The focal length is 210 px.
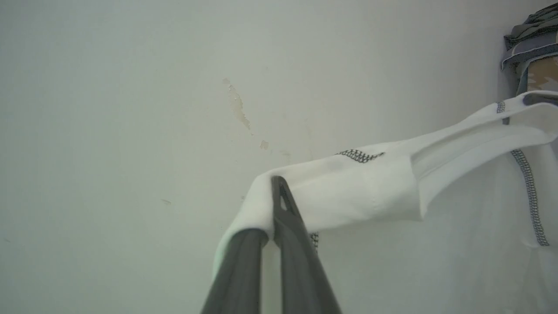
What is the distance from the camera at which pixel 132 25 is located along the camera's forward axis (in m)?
0.274

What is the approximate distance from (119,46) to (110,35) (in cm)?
1.6

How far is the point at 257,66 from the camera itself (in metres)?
0.325

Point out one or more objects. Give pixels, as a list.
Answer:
- small brownish stain (238, 107)
- pale wall (130, 109)
- garment (362, 192)

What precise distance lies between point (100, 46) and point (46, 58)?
5.9 cm

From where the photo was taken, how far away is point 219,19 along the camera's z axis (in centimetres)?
30.8

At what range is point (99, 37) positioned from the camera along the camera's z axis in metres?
0.260

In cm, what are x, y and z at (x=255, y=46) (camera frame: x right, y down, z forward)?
(-3.2, -15.8, 32.4)

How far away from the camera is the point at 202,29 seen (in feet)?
0.988

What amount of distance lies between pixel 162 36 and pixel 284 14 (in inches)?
7.19

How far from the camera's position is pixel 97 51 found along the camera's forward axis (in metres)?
0.259

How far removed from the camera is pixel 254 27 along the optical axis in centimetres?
32.3

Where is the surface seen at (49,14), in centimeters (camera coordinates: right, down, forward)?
(-27.2, -16.5, 24.1)

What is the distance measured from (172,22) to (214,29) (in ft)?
0.181

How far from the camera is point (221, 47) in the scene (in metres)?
0.309
